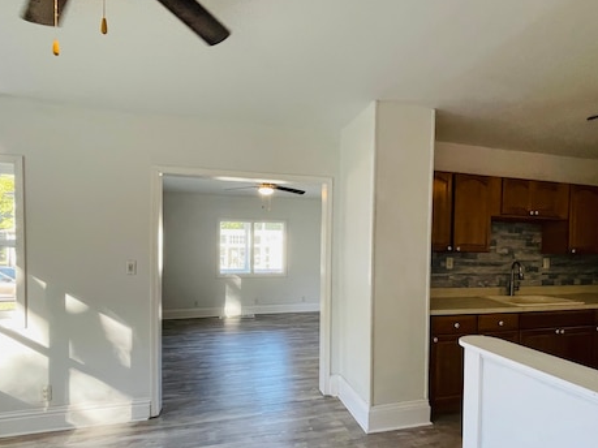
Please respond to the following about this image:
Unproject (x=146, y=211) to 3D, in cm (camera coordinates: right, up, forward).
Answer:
(-124, 9, 303)

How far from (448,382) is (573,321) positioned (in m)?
1.39

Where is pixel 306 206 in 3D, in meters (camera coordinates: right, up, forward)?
(0.18, 0.35, 7.80)

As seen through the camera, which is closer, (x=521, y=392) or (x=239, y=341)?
(x=521, y=392)

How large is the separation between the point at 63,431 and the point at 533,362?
3.22m

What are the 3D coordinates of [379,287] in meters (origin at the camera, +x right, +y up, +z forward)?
(0.62, -0.49, 2.71)

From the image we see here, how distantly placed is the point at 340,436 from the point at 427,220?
1789 mm

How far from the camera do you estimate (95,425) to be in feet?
9.14

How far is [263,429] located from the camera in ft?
8.85

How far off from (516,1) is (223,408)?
3.36 metres

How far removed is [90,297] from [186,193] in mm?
4490

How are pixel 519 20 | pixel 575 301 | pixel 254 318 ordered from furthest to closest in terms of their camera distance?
pixel 254 318
pixel 575 301
pixel 519 20

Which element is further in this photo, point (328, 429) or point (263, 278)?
point (263, 278)

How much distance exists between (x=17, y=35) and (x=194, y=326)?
5.09 metres

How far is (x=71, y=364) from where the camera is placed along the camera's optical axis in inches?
111

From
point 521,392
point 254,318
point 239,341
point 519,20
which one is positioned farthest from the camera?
point 254,318

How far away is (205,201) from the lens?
7322 millimetres

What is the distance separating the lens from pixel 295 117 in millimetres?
3119

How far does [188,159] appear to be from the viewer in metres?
3.14

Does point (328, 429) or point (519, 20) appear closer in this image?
point (519, 20)

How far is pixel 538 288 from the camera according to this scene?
3882 millimetres

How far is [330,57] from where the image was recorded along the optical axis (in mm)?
2138

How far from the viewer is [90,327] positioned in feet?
9.40
